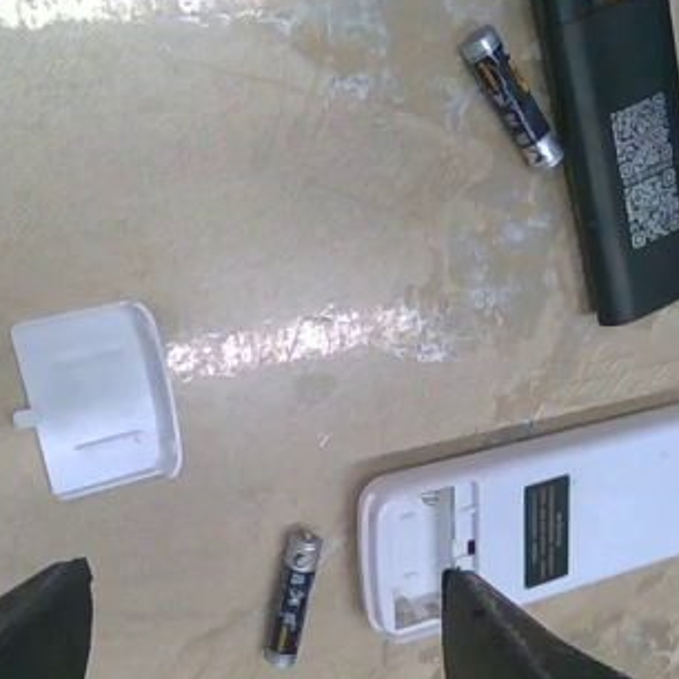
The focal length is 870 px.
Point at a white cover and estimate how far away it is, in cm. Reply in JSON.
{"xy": [100, 400], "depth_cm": 22.5}
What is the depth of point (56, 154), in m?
0.204
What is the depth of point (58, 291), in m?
0.215
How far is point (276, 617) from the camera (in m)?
0.266
